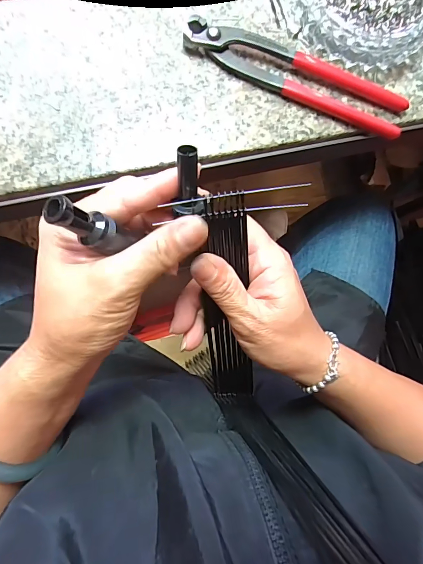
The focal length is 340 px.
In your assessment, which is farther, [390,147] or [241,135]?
[390,147]

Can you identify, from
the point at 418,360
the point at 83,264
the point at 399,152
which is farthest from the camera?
the point at 418,360

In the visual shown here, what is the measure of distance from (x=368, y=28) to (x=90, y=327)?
13.19 inches

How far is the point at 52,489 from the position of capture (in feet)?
0.642

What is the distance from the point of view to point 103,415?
249 mm

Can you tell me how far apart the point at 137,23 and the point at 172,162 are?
124 mm

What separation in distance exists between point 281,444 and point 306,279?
0.806 feet

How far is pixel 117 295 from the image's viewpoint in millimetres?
165

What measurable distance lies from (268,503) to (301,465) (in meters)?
0.052

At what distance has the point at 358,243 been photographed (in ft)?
1.437

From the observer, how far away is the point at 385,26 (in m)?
0.295

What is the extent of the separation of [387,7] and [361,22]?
2.9 cm

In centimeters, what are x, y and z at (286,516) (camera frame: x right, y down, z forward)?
(3.9, 12.1, 17.7)

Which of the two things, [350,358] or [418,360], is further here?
[418,360]

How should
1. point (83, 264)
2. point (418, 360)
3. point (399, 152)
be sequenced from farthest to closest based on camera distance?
point (418, 360) > point (399, 152) > point (83, 264)

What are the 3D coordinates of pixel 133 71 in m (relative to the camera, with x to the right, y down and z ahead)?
(-0.065, -0.176, 0.287)

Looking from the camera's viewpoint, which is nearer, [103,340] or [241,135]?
[103,340]

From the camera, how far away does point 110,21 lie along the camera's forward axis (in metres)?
0.290

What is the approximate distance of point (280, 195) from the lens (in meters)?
0.982

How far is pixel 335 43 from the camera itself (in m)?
0.284

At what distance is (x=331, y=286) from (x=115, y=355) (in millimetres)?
283

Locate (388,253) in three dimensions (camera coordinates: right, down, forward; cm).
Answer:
(23.1, -3.7, 44.7)

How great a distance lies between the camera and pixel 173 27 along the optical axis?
0.293m
